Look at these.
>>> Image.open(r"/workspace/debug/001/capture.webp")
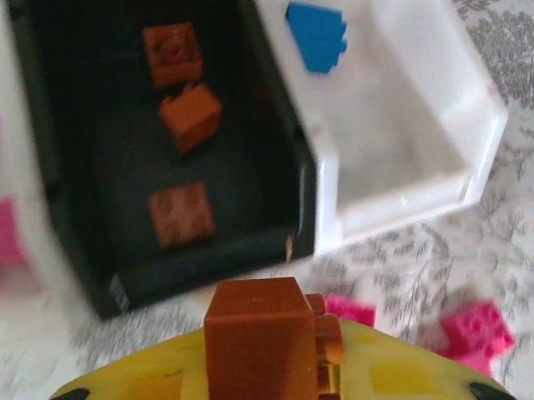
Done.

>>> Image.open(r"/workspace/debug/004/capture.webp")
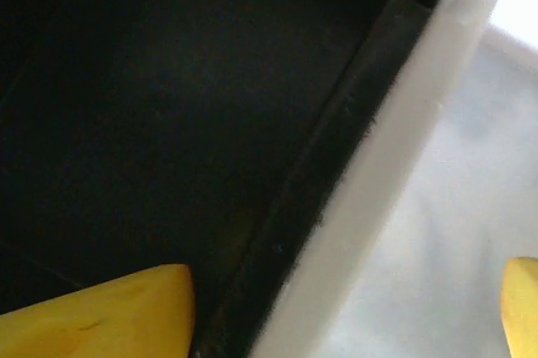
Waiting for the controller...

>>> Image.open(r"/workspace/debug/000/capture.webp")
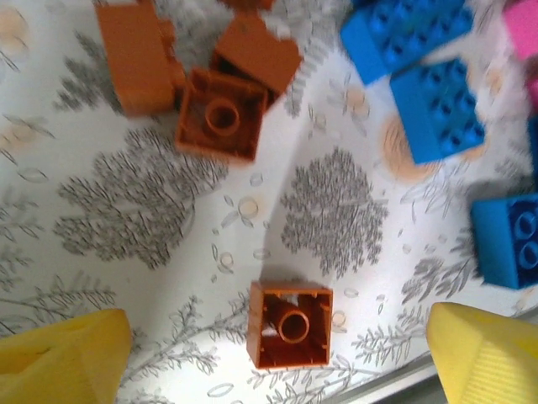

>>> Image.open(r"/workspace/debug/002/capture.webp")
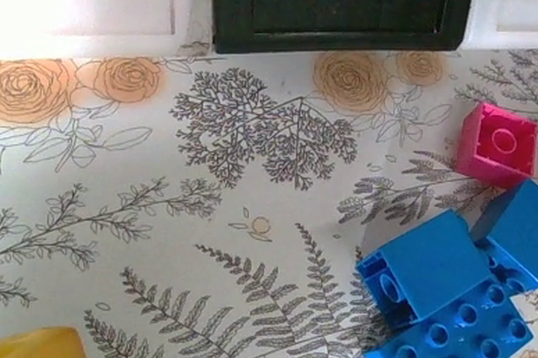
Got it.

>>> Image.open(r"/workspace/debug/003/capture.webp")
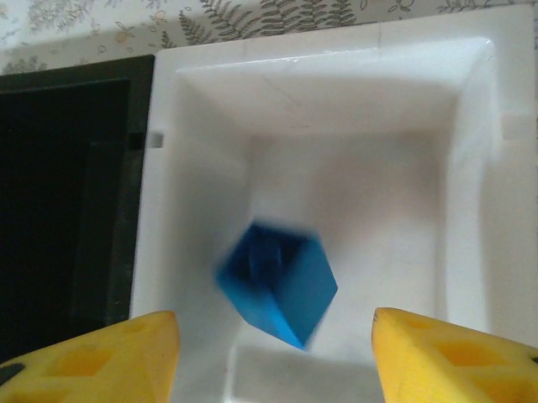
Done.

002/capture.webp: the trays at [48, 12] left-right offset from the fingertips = 4.4 in left.
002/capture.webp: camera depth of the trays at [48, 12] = 7.8 in.
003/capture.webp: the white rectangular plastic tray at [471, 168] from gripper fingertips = 3.2 in.
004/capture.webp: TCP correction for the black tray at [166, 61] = 2.5 in left and 0.6 in up.
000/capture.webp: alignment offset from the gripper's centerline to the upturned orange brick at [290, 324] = 0.2 in right and 1.5 in down.
